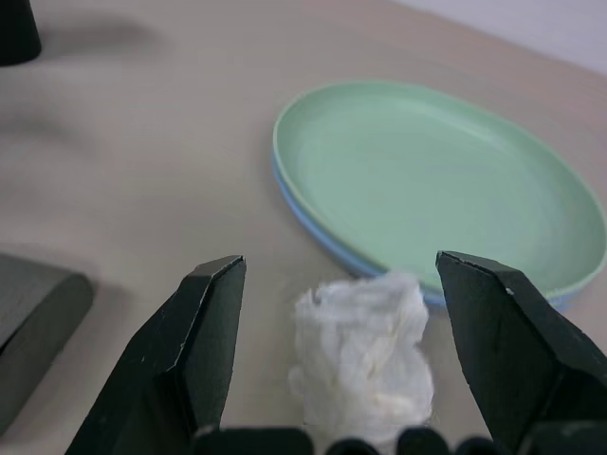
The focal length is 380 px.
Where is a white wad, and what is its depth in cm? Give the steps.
Pixel: (365, 355)
Opposite edges: (289, 371), (426, 360)
Size in pixels = √((426 − 289)² + (371 − 360)²) = 137 px
Real size ≈ 4.5 cm
Distance from the camera = focal length × real size ÷ size in pixels = 380 × 4.5 ÷ 137 = 12.5 cm
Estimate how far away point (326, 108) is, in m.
0.258
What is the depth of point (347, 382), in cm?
11.1
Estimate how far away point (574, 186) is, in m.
0.255
